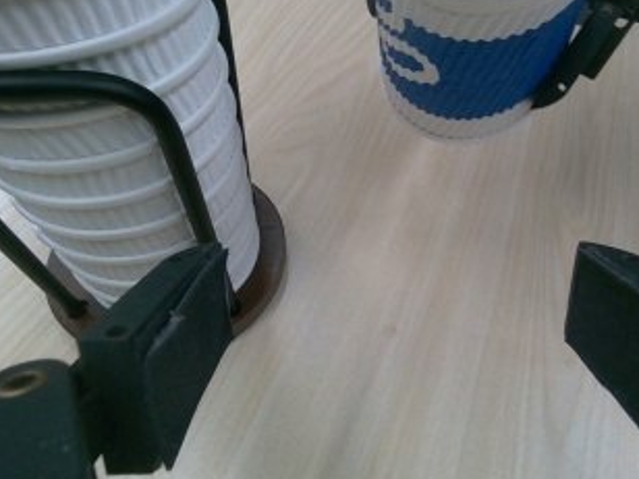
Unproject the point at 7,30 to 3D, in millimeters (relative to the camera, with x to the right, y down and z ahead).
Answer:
(-61, -41, 93)

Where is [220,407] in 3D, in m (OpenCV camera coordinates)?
(-0.039, 0.068, 0.185)

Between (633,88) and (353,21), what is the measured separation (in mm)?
229

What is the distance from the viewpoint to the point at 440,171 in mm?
269

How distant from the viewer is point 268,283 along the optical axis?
20.8 cm

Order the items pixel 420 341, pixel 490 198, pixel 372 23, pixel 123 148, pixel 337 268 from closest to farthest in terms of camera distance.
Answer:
pixel 123 148 < pixel 420 341 < pixel 337 268 < pixel 490 198 < pixel 372 23

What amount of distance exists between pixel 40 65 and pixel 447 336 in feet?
0.58

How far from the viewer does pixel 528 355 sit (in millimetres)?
198

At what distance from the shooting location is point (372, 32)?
365 millimetres

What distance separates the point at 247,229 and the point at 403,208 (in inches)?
3.84

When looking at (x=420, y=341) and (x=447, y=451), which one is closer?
(x=447, y=451)

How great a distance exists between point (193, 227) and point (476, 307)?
13.8cm

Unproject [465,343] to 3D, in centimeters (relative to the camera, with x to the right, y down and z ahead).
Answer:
(6.7, 4.8, 20.2)

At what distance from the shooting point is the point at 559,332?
0.673 feet

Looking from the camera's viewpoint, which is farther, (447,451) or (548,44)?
(447,451)

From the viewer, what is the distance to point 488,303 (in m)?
0.21

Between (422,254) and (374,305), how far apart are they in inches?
1.61

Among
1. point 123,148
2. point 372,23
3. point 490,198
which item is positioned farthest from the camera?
point 372,23

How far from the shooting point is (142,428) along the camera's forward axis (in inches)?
2.70

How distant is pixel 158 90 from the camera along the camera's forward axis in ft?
0.38

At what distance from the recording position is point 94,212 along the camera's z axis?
13.8 centimetres

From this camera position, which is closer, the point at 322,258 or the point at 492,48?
the point at 492,48

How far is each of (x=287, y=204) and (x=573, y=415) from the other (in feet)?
0.56
